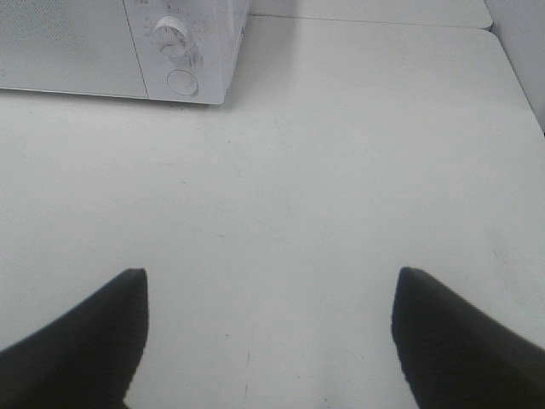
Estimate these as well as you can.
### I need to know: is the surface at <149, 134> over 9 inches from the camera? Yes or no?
yes

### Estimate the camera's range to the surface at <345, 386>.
approximately 336 millimetres

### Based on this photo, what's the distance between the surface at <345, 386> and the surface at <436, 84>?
approximately 425 millimetres

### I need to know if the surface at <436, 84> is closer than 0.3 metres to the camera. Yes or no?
no

